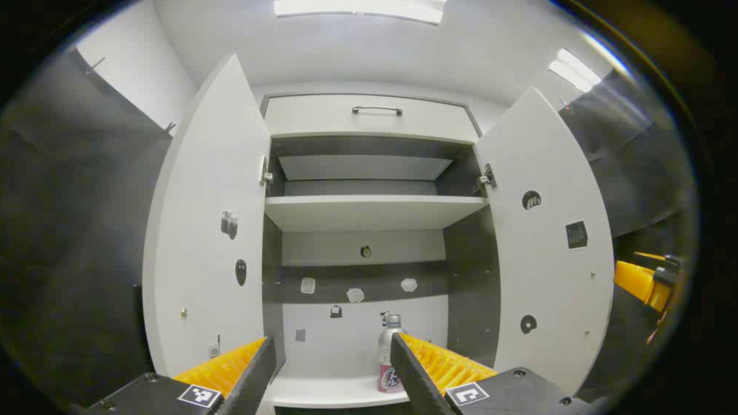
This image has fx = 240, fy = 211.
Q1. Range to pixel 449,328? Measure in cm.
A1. I'd say 59.4 centimeters.

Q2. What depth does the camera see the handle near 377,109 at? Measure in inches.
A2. It's about 21.2 inches away.

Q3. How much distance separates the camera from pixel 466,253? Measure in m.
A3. 0.573 meters.

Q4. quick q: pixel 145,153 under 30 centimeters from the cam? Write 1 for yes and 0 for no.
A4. 0

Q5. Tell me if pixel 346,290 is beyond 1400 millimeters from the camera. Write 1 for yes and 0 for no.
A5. 0

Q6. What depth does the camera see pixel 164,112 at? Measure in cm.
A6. I'd estimate 88.3 centimeters.

